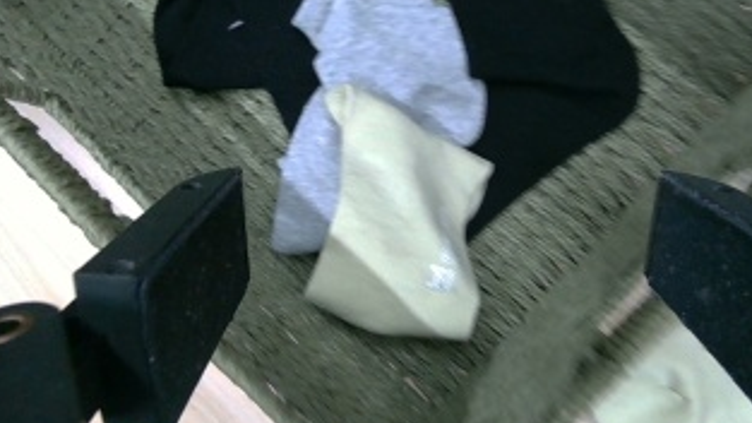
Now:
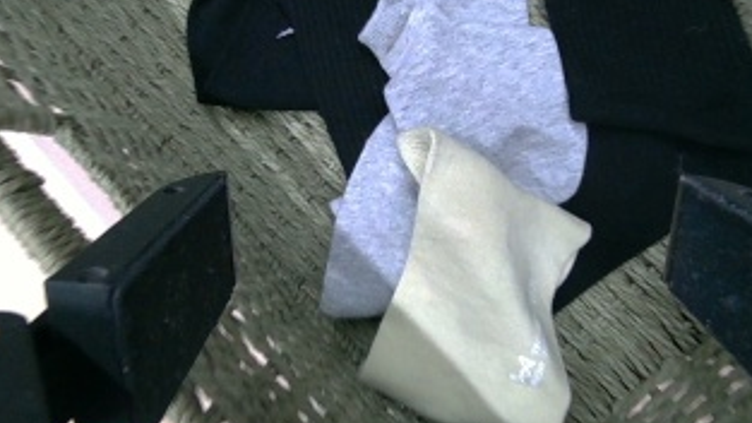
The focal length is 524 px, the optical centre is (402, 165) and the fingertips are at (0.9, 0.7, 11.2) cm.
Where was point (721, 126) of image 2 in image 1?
[589, 74]
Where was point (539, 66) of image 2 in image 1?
[442, 37]
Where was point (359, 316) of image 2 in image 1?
[305, 250]
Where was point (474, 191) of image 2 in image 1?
[386, 131]
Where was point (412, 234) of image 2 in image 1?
[341, 174]
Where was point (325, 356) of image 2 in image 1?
[276, 284]
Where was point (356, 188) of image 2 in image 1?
[297, 144]
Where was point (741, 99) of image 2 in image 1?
[605, 53]
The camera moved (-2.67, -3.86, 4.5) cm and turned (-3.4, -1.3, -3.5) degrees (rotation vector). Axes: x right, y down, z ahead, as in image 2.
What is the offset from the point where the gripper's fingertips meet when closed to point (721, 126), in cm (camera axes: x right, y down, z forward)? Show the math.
Same point in image 1: (589, 74)
Lens distortion: small
Without the rotation = (589, 74) rotated by (3.4, 1.3, 3.5) degrees = (611, 53)
Parallax in x = 611 - 721 = -110 px
Pixels from centre = 611 - 402 = 209 px
Depth = (focal length · move right - pixels from centre · move ahead) / parallax = (524 · (-2.67) - 209 · 4.5) / (-110) = (-1399.08 - 940.5) / (-110) = -2339.58 / (-110) = 21.3 cm
Right of the camera = (x - centre x) · depth / focal length = (721 - 402) · 21.3 / 524 = 13.0 cm
Down from the camera = (y - centre y) · depth / focal length = (126 - 165) · 21.3 / 524 = -1.6 cm
From the fingertips = (right, down, depth) - fingertips = (13.0, -1.6, 21.3) - (0.9, 0.7, 11.2) = (12.1, -2.3, 10.1) cm
Between the fingers? no
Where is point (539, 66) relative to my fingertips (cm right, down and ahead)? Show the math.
Same point in image 1: (442, 37)
Lens distortion: small
Without the rotation = (442, 37) rotated by (3.4, 1.3, 3.5) degrees = (464, 6)
Parallax in x = 464 - 539 = -75 px
Pixels from centre = 464 - 402 = 62 px
Depth = (focal length · move right - pixels from centre · move ahead) / parallax = (524 · (-2.67) - 62 · 4.5) / (-75) = (-1399.08 - 279) / (-75) = -1678.08 / (-75) = 22.4 cm
Right of the camera = (x - centre x) · depth / focal length = (539 - 402) · 22.4 / 524 = 5.9 cm
Down from the camera = (y - centre y) · depth / focal length = (66 - 165) · 22.4 / 524 = -4.2 cm
From the fingertips = (right, down, depth) - fingertips = (5.9, -4.2, 22.4) - (0.9, 0.7, 11.2) = (5.0, -4.9, 11.2) cm
Between the fingers? no
